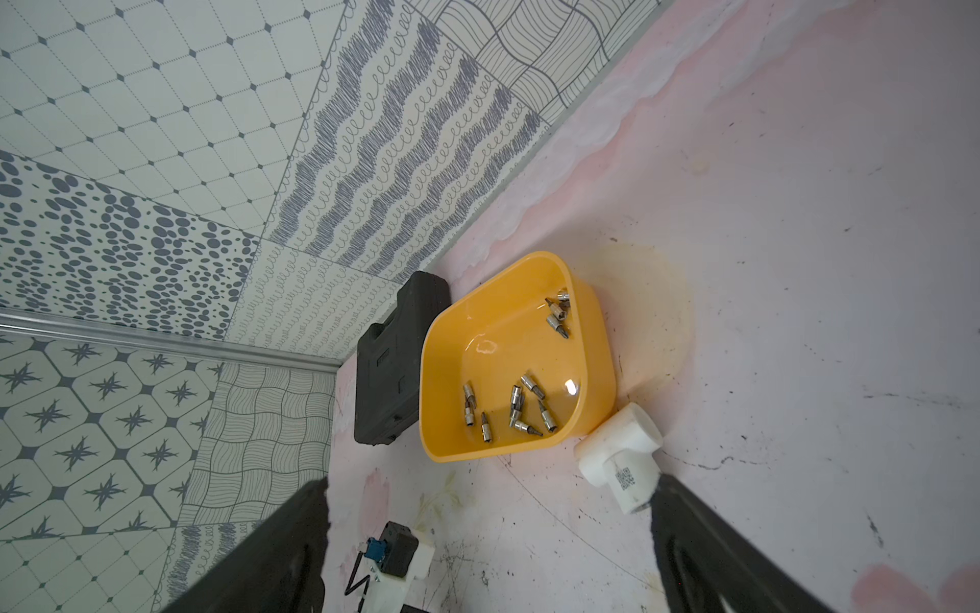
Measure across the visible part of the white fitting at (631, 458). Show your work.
Actual size ≈ 6.0 cm
Endpoints: (597, 486), (661, 435)
Size in the image = √((661 − 597)² + (486 − 435)²) = 82 px
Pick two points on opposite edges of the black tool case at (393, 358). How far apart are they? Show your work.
Actual size ≈ 26.9 cm
Endpoints: (369, 444), (419, 271)
Size in the image = √((419 − 369)² + (444 − 271)²) = 180 px
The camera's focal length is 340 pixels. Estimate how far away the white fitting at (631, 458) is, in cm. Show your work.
Distance = focal length × actual size / size in the image = 340 × 6.0 / 82 = 24.9 cm
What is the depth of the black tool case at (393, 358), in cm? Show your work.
Distance = focal length × actual size / size in the image = 340 × 26.9 / 180 = 50.8 cm
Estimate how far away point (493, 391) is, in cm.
42.0
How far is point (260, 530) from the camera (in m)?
0.075
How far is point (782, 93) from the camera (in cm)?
25.6
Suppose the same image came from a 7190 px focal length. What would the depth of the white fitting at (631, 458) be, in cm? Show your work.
Distance = focal length × actual size / size in the image = 7190 × 6.0 / 82 = 526.1 cm
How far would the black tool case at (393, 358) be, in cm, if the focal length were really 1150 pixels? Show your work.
Distance = focal length × actual size / size in the image = 1150 × 26.9 / 180 = 171.9 cm
